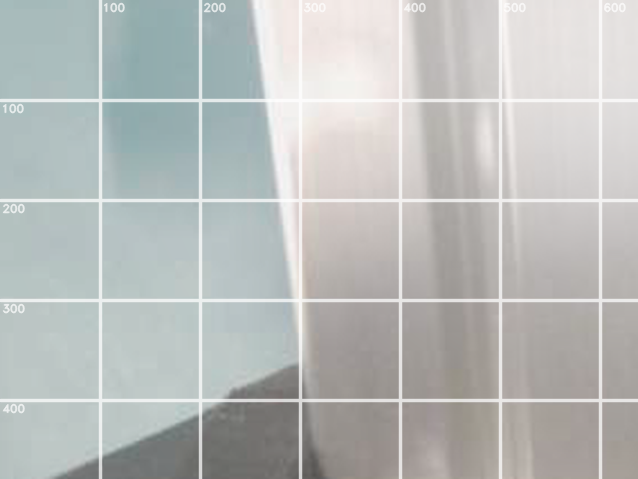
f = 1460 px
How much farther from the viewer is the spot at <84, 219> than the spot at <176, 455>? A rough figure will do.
approximately 2 in
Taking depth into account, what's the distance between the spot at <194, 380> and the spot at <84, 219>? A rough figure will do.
approximately 1 in
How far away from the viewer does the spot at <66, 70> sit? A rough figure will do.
approximately 6 in
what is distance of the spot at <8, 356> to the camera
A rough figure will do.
approximately 7 in
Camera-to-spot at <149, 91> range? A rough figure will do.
approximately 6 in
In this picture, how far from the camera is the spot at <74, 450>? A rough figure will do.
approximately 7 in
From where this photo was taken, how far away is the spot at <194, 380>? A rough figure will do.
approximately 7 in
